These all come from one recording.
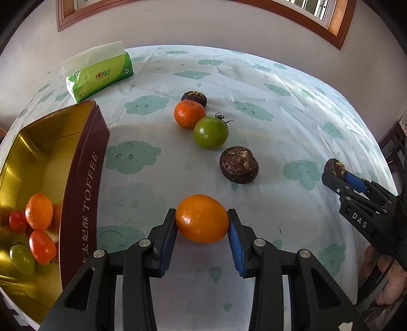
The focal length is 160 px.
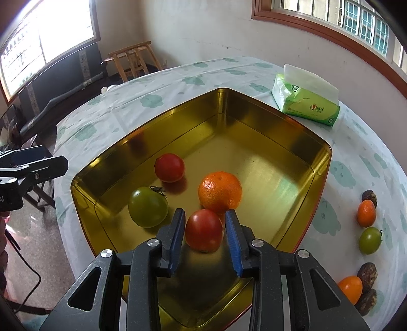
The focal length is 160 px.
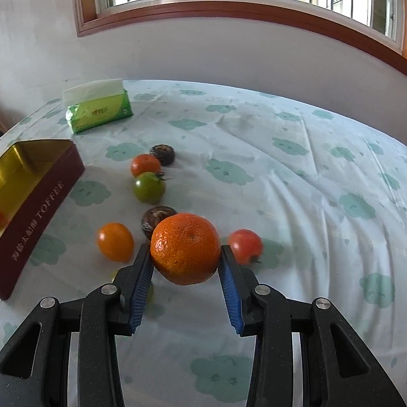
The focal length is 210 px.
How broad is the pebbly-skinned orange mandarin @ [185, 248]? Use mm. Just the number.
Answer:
37
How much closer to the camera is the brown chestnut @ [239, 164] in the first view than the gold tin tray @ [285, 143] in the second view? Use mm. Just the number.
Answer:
50
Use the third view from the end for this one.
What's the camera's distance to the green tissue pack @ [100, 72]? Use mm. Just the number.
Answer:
197
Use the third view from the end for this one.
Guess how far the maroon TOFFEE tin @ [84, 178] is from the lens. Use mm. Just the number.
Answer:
107
